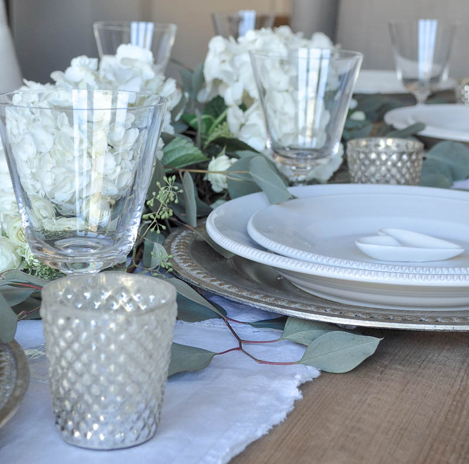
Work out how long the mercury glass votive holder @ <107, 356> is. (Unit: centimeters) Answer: 9.2 centimetres or so.
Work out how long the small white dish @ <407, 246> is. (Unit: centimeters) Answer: 7.7 centimetres or so.
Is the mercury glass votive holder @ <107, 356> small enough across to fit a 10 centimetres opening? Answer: yes
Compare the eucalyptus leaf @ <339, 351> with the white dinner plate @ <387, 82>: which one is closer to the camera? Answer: The nearer one is the eucalyptus leaf.
